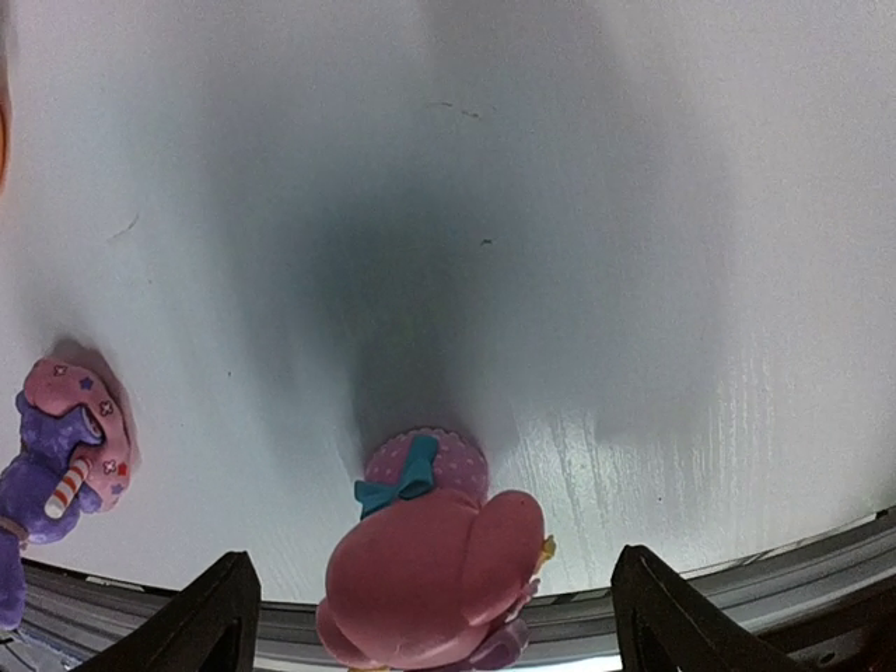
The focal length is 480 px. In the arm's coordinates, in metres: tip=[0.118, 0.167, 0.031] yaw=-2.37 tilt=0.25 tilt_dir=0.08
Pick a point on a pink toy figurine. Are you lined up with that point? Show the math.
Pink toy figurine: at (430, 580)
Going straight down, the gripper lands at: (435, 582)
Error right in the picture ≈ 0.001 m
Error up in the picture ≈ 0.009 m
Picture right, in the arm's axes = (cos(yaw), sin(yaw)) = (cos(-2.37), sin(-2.37)) = (-0.717, -0.697)
Picture up, in the arm's axes = (-sin(yaw), cos(yaw)) = (0.697, -0.717)
Move = error right · picture right + error up · picture up = 0.001 · (-0.717, -0.697) + 0.009 · (0.697, -0.717) = (0.006, -0.007) m
Goal = tip + move = (0.118, 0.167) + (0.006, -0.007) = (0.124, 0.160) m
Length of the move = √(0.006² + (-0.007)²) = 0.009 m
Lined up (within 0.02 m)? 0.009 < 0.02, so yes
